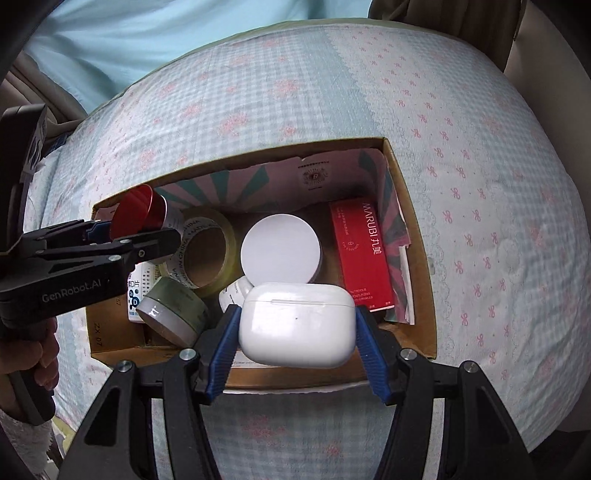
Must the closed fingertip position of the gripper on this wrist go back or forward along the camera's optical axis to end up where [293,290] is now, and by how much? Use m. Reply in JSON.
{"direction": "back", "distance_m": 0.024}

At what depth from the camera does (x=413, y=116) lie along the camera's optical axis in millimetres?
238

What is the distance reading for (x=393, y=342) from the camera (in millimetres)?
80

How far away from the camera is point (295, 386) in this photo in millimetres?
119

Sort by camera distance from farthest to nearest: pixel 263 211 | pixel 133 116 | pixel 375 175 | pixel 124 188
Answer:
pixel 133 116, pixel 124 188, pixel 263 211, pixel 375 175

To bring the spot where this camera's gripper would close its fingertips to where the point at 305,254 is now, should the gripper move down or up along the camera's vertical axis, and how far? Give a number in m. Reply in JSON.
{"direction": "up", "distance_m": 0.034}

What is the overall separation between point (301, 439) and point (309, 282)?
18.1 cm

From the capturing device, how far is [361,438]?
174 millimetres

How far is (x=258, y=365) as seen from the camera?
150 mm

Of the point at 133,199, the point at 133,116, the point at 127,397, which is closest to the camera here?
the point at 127,397

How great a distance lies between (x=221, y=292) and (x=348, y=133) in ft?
0.75

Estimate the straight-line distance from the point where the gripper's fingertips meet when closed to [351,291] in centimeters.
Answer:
6.6

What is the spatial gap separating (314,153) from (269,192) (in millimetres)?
59

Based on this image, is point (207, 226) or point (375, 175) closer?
point (375, 175)

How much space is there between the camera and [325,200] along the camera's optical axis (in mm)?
229

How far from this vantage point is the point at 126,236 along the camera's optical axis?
0.12 metres

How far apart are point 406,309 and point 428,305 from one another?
1.9cm

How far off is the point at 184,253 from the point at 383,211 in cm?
21.8

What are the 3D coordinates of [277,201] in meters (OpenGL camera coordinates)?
(-0.017, 0.047, -0.212)

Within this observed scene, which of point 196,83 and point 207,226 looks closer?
point 207,226

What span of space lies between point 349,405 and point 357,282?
0.429 ft

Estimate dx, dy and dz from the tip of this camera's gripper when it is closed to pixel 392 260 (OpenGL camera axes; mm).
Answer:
(75, 29, -39)

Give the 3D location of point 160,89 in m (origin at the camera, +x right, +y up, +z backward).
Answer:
(-0.303, 0.361, -0.342)

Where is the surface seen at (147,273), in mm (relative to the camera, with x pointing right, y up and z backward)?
(-164, -24, -210)

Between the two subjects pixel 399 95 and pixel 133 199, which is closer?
pixel 133 199

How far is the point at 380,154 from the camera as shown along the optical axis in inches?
5.93

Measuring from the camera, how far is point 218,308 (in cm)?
20.2
